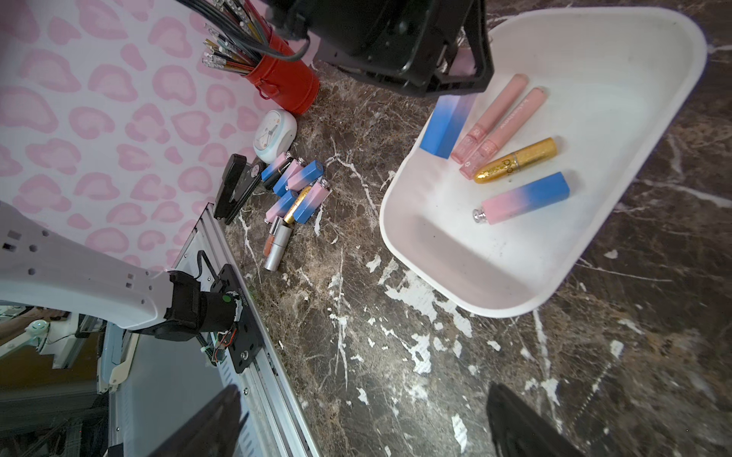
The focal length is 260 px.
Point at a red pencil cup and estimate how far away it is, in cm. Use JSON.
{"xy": [286, 81], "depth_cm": 46.7}
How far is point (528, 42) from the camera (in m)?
0.250
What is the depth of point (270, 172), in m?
0.503
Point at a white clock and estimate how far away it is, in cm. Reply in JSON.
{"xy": [278, 127], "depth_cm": 50.0}
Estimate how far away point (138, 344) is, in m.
0.685
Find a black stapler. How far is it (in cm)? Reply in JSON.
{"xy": [240, 178], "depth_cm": 56.9}
